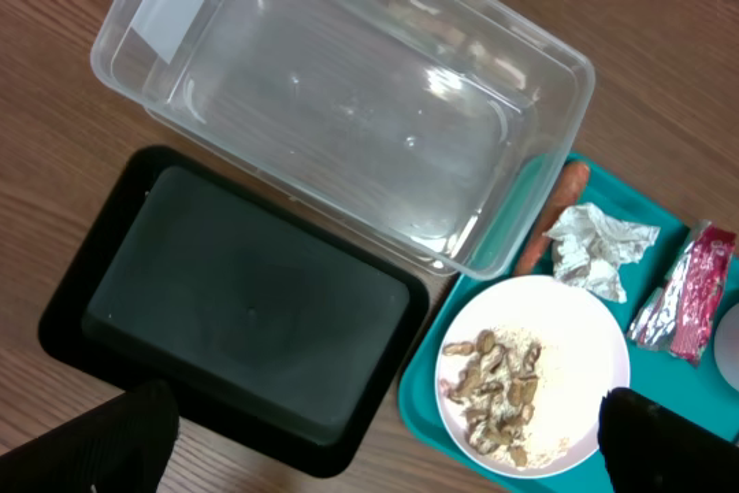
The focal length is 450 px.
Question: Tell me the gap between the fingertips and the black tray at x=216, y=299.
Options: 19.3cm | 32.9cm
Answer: 32.9cm

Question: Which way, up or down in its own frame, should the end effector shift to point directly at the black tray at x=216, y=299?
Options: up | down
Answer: down

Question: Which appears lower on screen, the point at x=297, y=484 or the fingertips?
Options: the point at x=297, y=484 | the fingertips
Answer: the point at x=297, y=484

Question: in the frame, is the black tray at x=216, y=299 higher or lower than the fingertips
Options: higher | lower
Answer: higher

